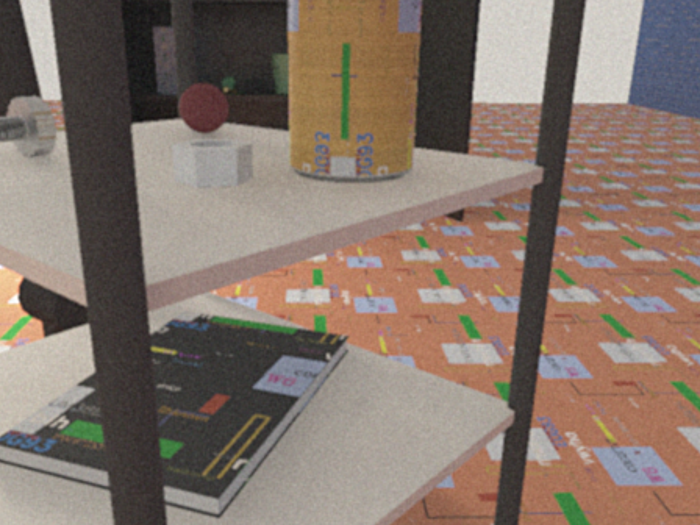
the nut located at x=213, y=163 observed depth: 14.6in
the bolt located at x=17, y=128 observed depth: 17.4in
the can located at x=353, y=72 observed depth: 14.5in
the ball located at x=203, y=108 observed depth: 21.7in
